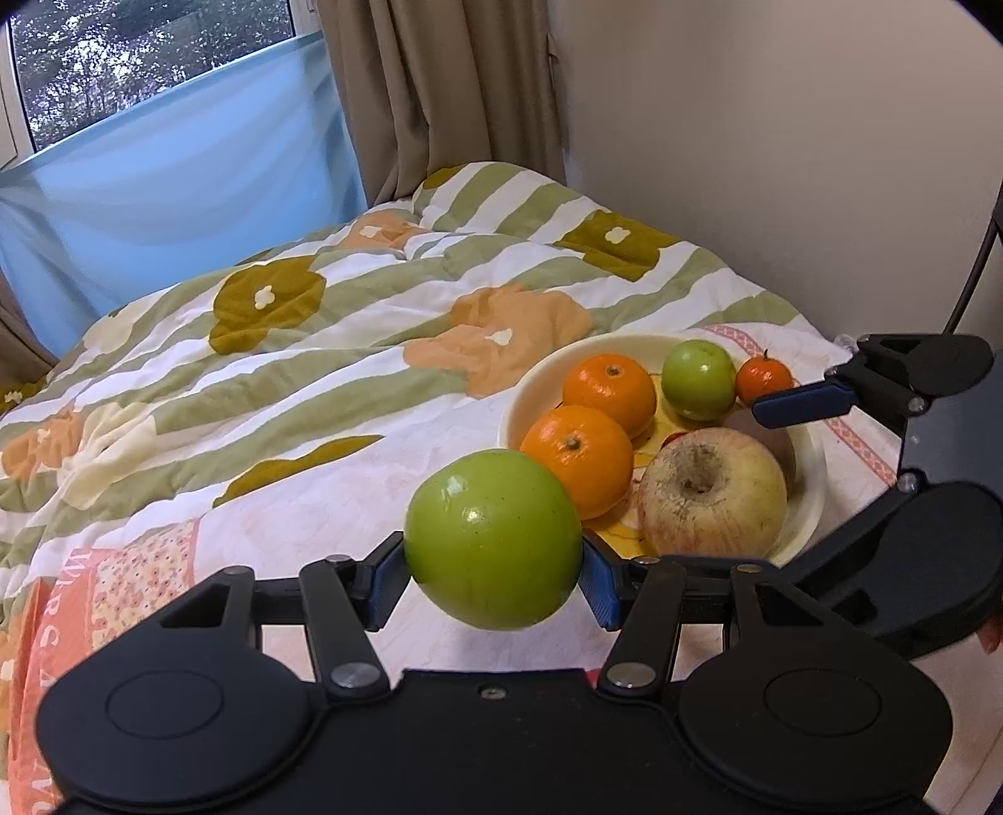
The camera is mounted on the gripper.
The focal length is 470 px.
Would it be correct to say the green apple at column 493, row 527 sits farther from the lens than the large pale apple at column 712, row 493? No.
If this photo were mirrored left to right, would the large pale apple at column 712, row 493 end up on the right half? No.
